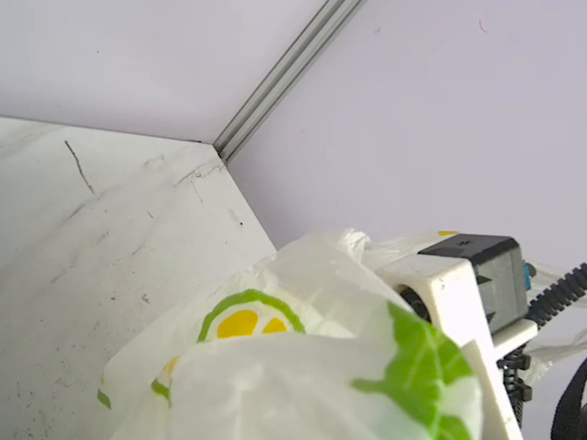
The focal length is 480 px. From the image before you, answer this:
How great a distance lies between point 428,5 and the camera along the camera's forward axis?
68.3cm

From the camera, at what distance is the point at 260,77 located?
77.1cm

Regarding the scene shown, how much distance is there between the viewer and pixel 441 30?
0.68m

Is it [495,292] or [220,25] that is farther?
[220,25]

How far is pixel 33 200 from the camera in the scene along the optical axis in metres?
0.46

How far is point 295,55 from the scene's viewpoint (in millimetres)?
762

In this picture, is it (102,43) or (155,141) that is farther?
(155,141)

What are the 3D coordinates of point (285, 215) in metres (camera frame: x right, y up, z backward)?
(-0.015, 0.003, -0.805)

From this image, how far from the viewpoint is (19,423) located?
0.33 metres

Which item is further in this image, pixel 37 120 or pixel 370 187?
pixel 370 187

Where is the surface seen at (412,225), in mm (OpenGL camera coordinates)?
(167, -10, -702)

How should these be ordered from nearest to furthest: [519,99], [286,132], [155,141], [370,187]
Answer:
[519,99] < [155,141] < [370,187] < [286,132]

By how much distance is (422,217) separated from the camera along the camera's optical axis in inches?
27.33

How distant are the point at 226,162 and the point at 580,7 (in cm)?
53.2

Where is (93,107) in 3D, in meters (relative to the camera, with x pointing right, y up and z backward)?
(-0.247, 0.126, -0.603)

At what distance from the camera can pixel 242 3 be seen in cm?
62.7

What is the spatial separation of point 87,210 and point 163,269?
0.320ft

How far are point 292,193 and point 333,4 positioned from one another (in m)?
0.26

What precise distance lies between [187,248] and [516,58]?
18.11 inches

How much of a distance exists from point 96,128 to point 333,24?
1.183 ft

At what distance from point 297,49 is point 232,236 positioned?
0.940 feet

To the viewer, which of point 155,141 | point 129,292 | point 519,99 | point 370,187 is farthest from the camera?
point 370,187

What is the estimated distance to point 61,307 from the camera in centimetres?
41.3
